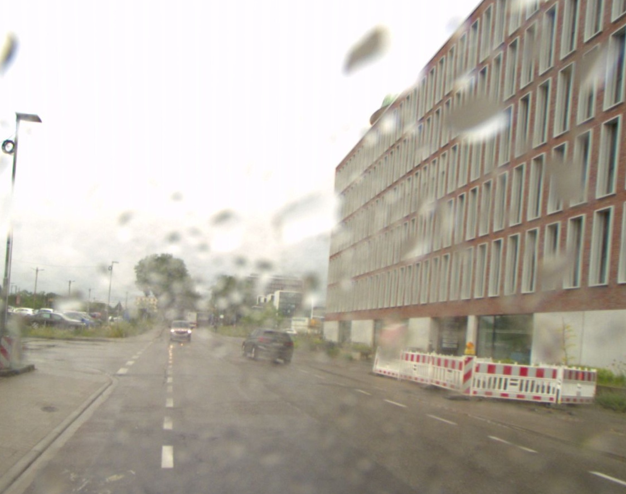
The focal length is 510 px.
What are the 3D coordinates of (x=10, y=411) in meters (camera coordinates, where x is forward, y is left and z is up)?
(7.11, 4.91, -2.62)

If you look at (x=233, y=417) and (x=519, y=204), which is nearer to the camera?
(x=233, y=417)

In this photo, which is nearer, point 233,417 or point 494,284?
point 233,417

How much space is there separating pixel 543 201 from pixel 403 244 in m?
15.7

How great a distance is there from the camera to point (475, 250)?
103 ft

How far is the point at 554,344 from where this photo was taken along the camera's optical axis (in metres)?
24.2

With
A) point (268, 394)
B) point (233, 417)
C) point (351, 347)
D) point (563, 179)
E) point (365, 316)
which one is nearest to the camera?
point (233, 417)

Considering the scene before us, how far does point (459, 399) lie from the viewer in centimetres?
1434

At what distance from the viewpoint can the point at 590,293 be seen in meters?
22.9

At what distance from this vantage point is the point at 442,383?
15958 millimetres

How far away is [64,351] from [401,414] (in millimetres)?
16695

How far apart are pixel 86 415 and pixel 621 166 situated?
2147 cm

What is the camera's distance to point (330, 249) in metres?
62.8

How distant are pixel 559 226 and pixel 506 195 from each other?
4729 millimetres

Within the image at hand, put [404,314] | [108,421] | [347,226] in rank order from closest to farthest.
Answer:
[108,421], [404,314], [347,226]

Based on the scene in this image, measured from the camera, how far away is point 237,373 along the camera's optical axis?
14.9 m

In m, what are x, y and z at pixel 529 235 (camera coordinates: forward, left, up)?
(27.10, -9.42, 0.25)

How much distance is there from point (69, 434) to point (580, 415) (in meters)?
12.1

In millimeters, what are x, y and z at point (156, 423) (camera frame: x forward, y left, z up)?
(7626, 2534, -2854)

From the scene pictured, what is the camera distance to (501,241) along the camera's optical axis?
29703 millimetres

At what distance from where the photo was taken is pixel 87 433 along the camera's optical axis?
21.7ft

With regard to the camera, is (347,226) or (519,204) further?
(347,226)

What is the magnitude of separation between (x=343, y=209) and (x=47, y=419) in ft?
175
